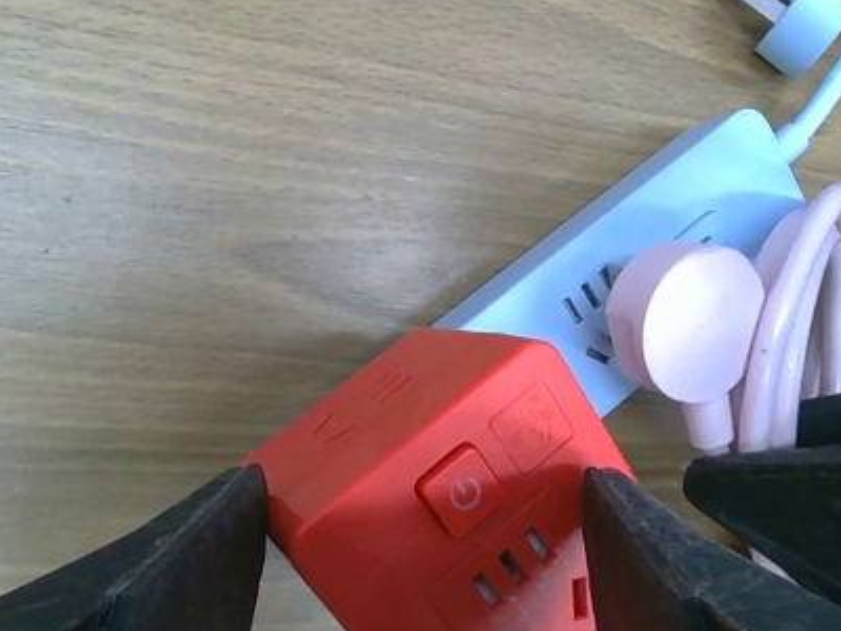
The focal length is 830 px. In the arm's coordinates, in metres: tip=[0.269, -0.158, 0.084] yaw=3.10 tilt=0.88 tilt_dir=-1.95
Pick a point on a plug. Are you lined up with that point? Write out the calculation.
Plug: at (425, 486)
Where the gripper would land, going straight down: (425, 484)
Gap right in the picture ≈ -0.005 m
Gap up in the picture ≈ 0.003 m
Picture right, in the arm's axes = (cos(yaw), sin(yaw)) = (cos(3.10), sin(3.10)) = (-0.999, 0.042)
Picture up, in the arm's axes = (-sin(yaw), cos(yaw)) = (-0.042, -0.999)
Move = gap right * picture right + gap up * picture up = -0.005 * (-0.999, 0.042) + 0.003 * (-0.042, -0.999) = (0.005, -0.003) m
Target = tip + move = (0.269, -0.158) + (0.005, -0.003) = (0.274, -0.161) m
Length of the move = sqrt(0.005^2 + (-0.003)^2) = 0.006 m
Lined up (within 0.02 m)? 0.006 < 0.02, so yes
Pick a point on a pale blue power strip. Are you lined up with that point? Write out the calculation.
Pale blue power strip: at (720, 184)
Where the gripper would land, going straight down: (425, 484)
Gap right in the picture ≈ 0.101 m
Gap up in the picture ≈ 0.067 m
Picture right, in the arm's axes = (cos(yaw), sin(yaw)) = (cos(3.10), sin(3.10)) = (-0.999, 0.042)
Picture up, in the arm's axes = (-sin(yaw), cos(yaw)) = (-0.042, -0.999)
Move = gap right * picture right + gap up * picture up = 0.101 * (-0.999, 0.042) + 0.067 * (-0.042, -0.999) = (-0.104, -0.063) m
Target = tip + move = (0.269, -0.158) + (-0.104, -0.063) = (0.165, -0.221) m
Length of the move = sqrt((-0.104)^2 + (-0.063)^2) = 0.122 m
Lined up (within 0.02 m)? 0.122 >= 0.02, so no
